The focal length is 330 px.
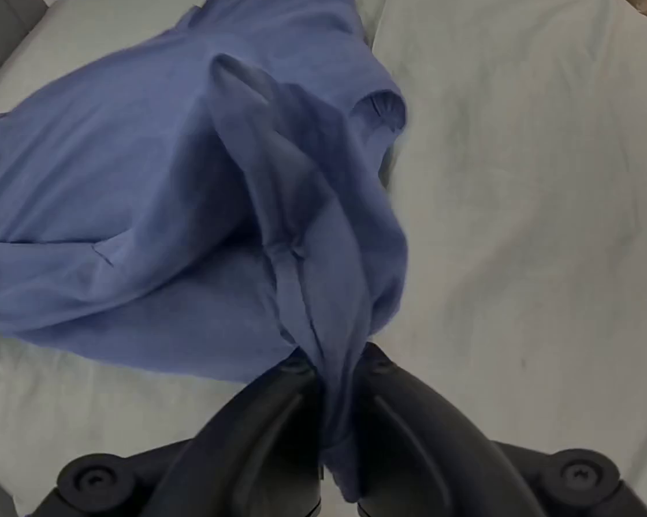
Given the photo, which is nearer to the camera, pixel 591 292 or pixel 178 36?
pixel 591 292

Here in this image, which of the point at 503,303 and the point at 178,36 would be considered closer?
the point at 503,303

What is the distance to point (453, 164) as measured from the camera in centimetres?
19.6

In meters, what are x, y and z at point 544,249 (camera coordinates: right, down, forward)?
(0.133, -0.001, 0.170)

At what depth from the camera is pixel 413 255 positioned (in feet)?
0.60

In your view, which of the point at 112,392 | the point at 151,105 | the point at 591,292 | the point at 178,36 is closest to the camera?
the point at 591,292

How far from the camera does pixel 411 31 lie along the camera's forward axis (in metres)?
0.24

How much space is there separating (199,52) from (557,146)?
0.32 metres

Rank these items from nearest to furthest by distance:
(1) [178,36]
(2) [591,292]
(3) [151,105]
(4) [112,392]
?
(2) [591,292] < (4) [112,392] < (3) [151,105] < (1) [178,36]

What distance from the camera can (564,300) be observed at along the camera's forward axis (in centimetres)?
15.9

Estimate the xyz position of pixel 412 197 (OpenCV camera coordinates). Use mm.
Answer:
(55, -37, 193)

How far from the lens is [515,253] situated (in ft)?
0.57

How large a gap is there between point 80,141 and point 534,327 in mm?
409

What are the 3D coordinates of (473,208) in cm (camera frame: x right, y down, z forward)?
(9.2, -2.9, 18.5)

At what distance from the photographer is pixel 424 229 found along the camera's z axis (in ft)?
0.61

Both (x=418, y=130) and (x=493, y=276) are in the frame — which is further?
(x=418, y=130)

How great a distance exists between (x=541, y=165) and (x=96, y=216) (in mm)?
336

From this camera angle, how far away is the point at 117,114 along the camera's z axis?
259 millimetres

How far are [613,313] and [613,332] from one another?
1.2 cm

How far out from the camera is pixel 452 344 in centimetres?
16.6

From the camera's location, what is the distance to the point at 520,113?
7.87 inches

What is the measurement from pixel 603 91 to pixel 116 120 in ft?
1.50

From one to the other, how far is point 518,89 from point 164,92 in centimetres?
30.7
